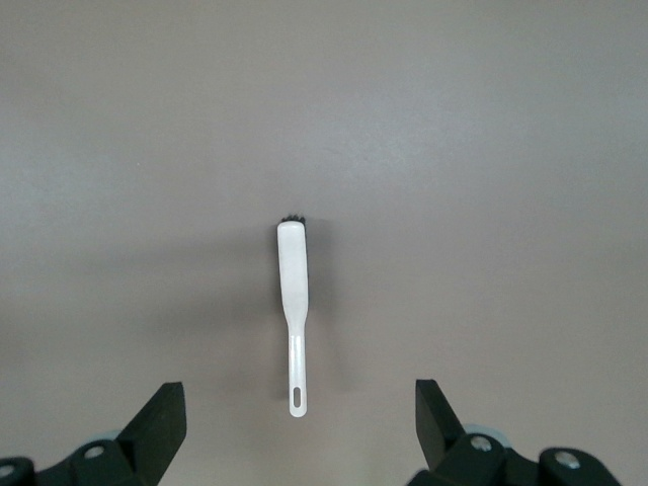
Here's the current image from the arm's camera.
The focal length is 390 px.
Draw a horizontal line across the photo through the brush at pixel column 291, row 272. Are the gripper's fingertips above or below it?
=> below
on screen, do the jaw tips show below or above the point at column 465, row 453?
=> above
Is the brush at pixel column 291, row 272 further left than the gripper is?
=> yep
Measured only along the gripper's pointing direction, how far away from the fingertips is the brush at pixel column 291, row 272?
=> approx. 15.8 inches
